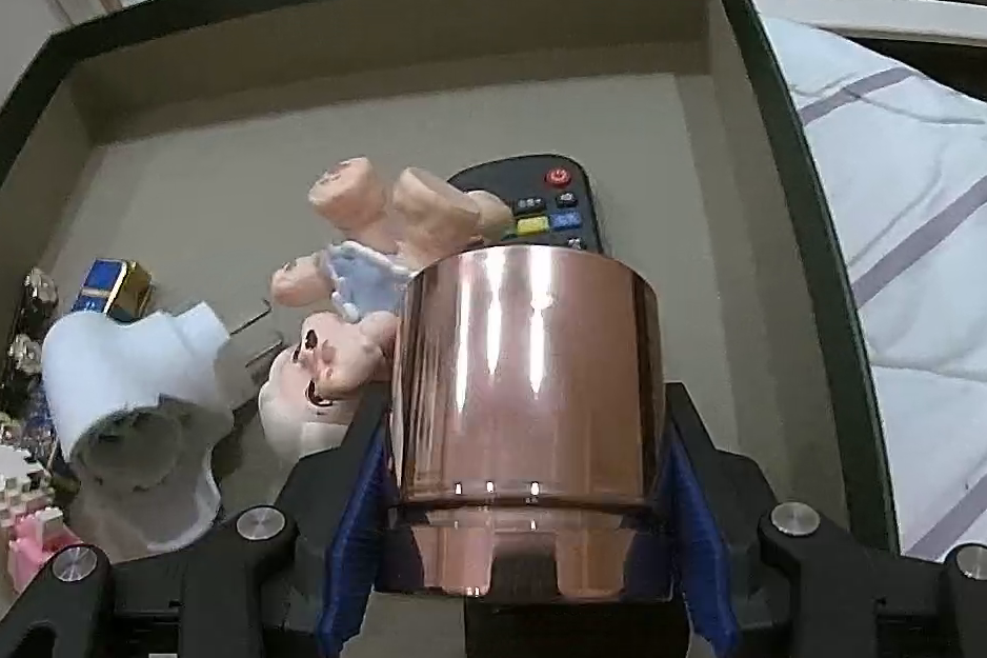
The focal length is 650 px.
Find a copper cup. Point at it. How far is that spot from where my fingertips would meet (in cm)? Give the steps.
Where the fingertips would meet: at (527, 418), depth ~ 12.9 cm
Copper cup: at (525, 355), depth ~ 9.2 cm
Forward = object depth - fingertip depth = 9.2 - 12.9 = -3.7 cm
Right of the fingertips ~ -0.1 cm
Down from the fingertips ~ -2.0 cm
Total distance = sqrt(forward**2 + right**2 + down**2) = sqrt((-3.7)**2 + (-0.1)**2 + (-2.0)**2) = 4.2 cm
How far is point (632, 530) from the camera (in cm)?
8.4
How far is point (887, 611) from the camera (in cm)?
6.1
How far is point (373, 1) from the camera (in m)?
0.22
